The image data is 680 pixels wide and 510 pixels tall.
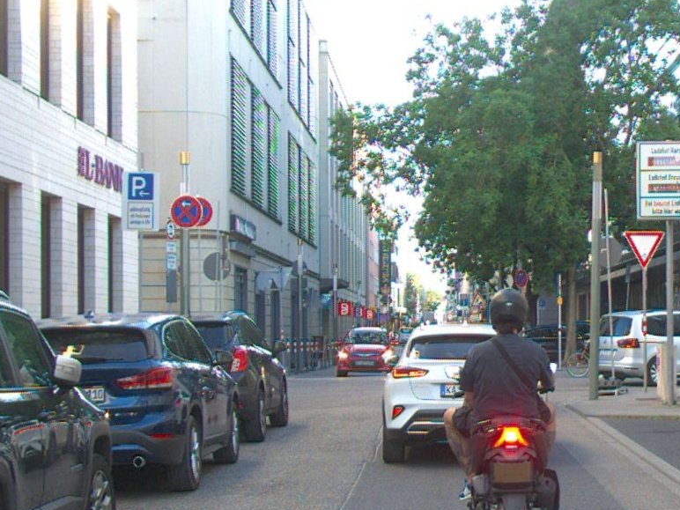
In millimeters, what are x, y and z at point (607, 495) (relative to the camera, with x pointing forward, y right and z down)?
(12559, 2389, 2063)

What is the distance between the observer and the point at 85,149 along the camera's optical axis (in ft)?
89.6

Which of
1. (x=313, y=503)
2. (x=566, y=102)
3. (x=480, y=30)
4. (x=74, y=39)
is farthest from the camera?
(x=566, y=102)

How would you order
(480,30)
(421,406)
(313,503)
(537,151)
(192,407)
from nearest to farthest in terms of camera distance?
(313,503), (192,407), (421,406), (537,151), (480,30)

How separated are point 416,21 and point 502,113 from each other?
9.05m

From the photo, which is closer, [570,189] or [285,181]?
[570,189]

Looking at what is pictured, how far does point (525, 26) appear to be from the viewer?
1732 inches

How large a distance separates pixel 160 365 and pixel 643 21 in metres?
31.7

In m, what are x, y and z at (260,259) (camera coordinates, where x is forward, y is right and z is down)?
(52.61, -2.86, 0.16)

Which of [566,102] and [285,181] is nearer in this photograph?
[566,102]

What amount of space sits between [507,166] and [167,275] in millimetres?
11145

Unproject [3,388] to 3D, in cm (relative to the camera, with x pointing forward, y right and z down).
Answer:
(753, -170, 66)

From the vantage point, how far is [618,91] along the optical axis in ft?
137

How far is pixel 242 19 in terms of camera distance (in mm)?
48391

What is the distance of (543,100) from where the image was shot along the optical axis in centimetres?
4323

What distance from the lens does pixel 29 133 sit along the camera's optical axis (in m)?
23.9

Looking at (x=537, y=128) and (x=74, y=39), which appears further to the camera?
(x=537, y=128)

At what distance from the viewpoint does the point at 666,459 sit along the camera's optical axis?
15868mm

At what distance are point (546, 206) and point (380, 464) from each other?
89.0 ft

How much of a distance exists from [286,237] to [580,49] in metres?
22.2

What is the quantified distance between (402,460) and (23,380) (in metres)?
7.83

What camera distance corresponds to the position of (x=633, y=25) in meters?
42.2

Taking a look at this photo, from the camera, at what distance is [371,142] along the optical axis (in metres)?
46.5
